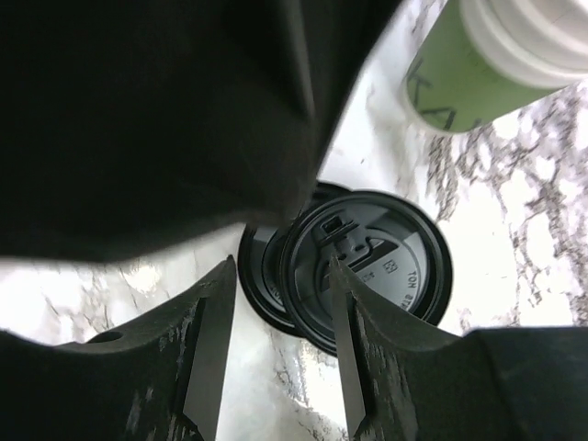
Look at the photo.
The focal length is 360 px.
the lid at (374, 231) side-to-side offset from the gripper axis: Right by 0.049 meters.
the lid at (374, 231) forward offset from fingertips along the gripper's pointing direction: 0.043 meters.
